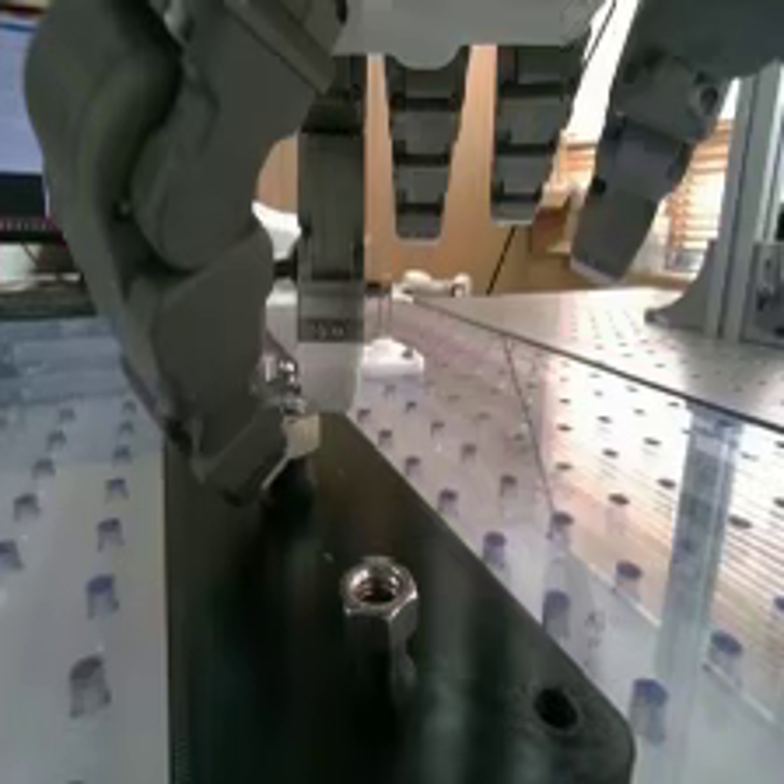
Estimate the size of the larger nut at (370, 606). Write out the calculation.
Physical size ≈ 1.2 cm
Endpoints: (344, 611), (416, 599)
Size in the image = √((416 - 344)² + (611 - 599)²) = 73 px
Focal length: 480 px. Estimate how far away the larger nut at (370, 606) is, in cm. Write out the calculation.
Distance from the camera = focal length · physical size / size in the image = 480 · 1.2 / 73 = 7.9 cm
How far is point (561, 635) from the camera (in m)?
0.105
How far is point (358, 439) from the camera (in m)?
0.177
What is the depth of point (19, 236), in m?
0.897
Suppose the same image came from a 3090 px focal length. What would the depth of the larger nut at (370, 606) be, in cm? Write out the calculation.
Distance from the camera = focal length · physical size / size in the image = 3090 · 1.2 / 73 = 50.8 cm
